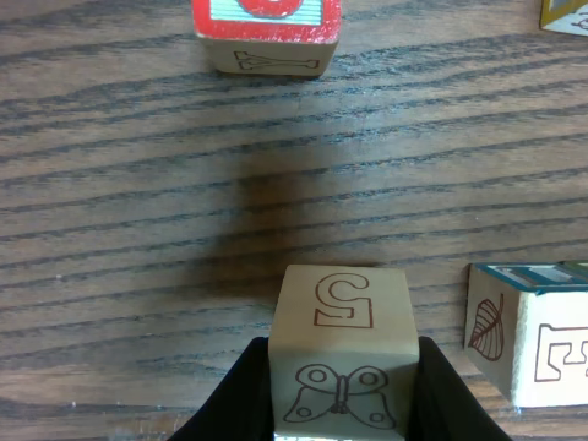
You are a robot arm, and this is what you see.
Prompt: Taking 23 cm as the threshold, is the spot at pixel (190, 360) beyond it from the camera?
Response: no

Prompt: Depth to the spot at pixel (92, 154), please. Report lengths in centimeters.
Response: 11.5 cm from the camera.

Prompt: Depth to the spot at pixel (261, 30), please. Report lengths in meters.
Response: I'd estimate 0.082 m.

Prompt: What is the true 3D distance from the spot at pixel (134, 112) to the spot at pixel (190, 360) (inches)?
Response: Around 2.9 in, point to point.

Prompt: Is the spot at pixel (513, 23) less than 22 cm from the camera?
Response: yes

